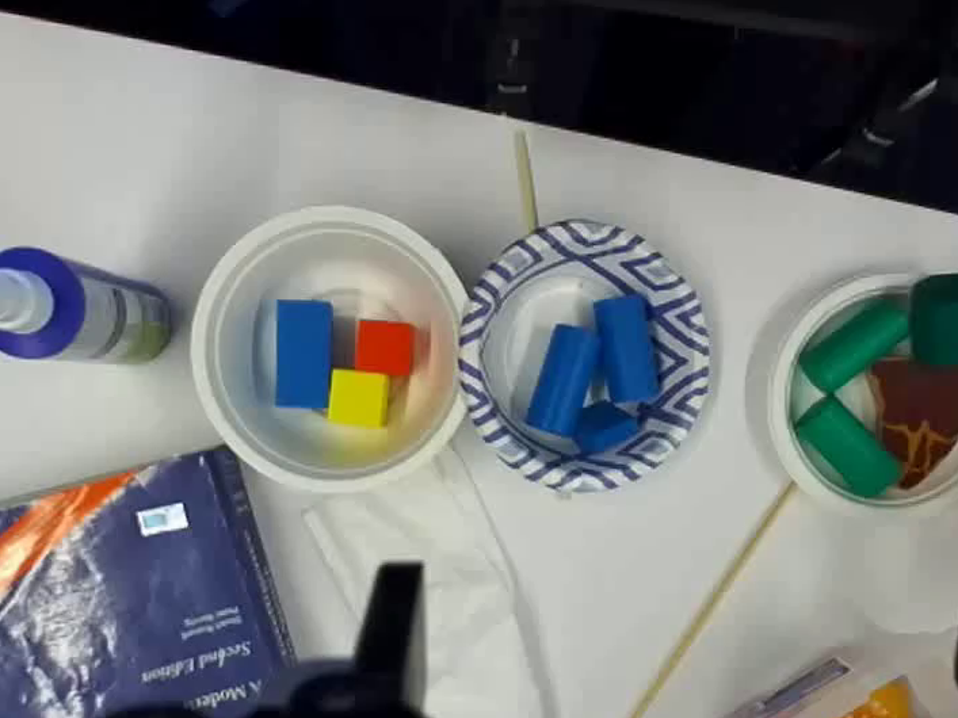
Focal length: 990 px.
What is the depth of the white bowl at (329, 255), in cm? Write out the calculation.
Actual span ≈ 15.5 cm
Edges: (327, 207), (327, 491)
Apparent span = 491 − 207 = 284 px
Distance from the camera = focal length × actual span / apparent span = 990 × 15.5 / 284 = 54.0 cm
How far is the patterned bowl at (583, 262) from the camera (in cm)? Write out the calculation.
Actual span ≈ 15.2 cm
Edges: (490, 265), (675, 450)
Apparent span = √((675 − 490)² + (450 − 265)²) = 262 px
Distance from the camera = focal length × actual span / apparent span = 990 × 15.2 / 262 = 57.4 cm
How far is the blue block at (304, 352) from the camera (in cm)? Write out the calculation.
Actual span ≈ 6.1 cm
Edges: (304, 301), (304, 407)
Apparent span = 407 − 301 = 106 px
Distance from the camera = focal length × actual span / apparent span = 990 × 6.1 / 106 = 57.0 cm
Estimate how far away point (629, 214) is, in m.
0.602
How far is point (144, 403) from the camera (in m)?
0.602
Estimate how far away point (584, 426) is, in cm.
58.4
